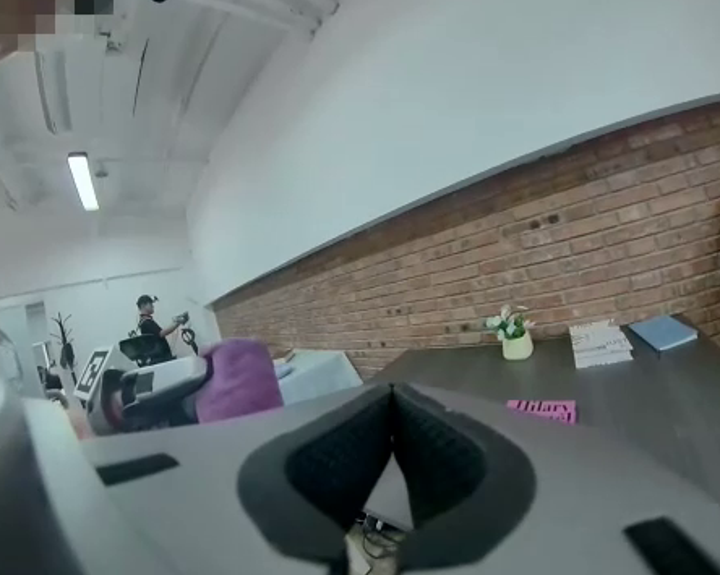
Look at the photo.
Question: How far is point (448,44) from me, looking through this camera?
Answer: 63.7 cm.

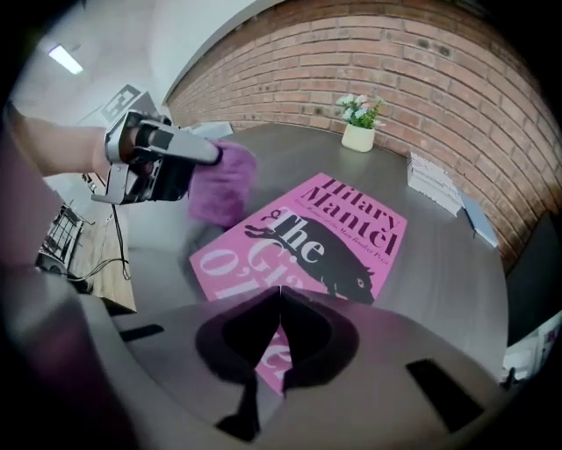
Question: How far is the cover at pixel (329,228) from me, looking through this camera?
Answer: 14.8 cm.

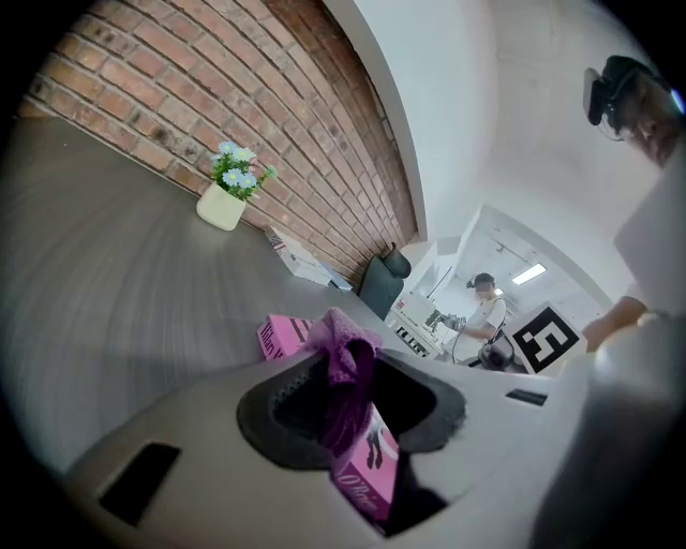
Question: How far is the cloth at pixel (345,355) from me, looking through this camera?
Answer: 8.3 cm.

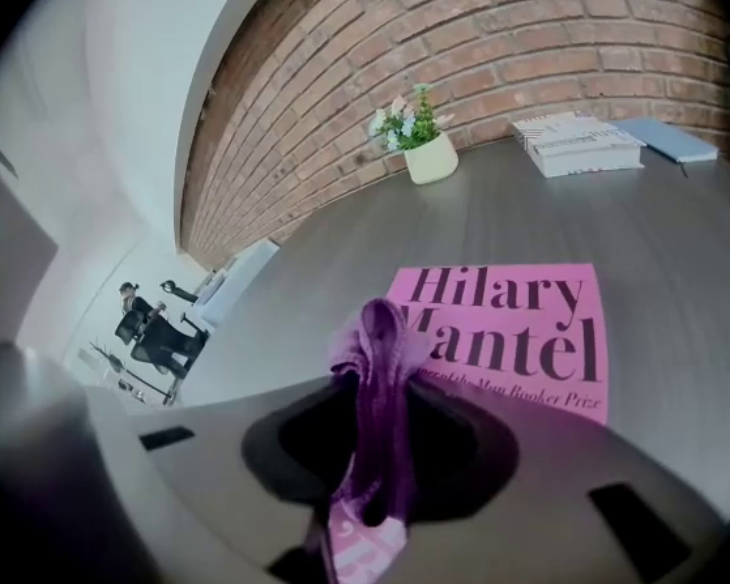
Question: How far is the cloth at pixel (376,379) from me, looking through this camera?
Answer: 9.5 cm.

